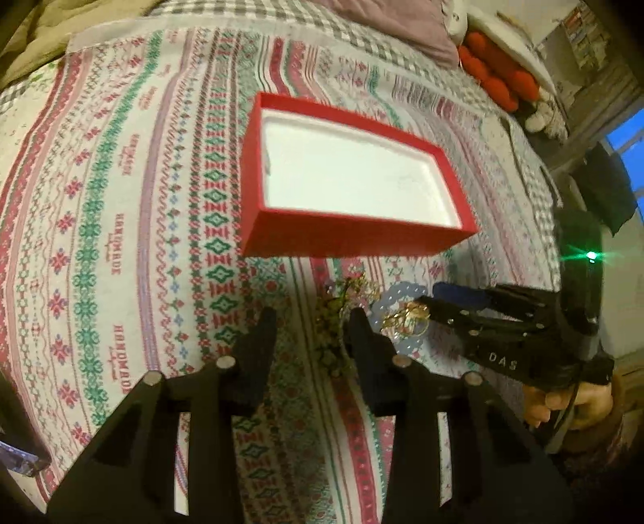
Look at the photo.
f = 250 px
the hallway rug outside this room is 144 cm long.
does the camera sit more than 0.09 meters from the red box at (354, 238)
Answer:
Yep
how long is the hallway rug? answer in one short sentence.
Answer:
the hallway rug is 144 cm long.
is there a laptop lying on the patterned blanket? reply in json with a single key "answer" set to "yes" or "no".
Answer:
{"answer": "no"}
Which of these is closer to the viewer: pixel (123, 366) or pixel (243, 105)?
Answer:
Pixel (123, 366)
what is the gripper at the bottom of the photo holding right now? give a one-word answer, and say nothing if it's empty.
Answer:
nothing
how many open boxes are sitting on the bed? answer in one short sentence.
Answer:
there is one open box on the bed.
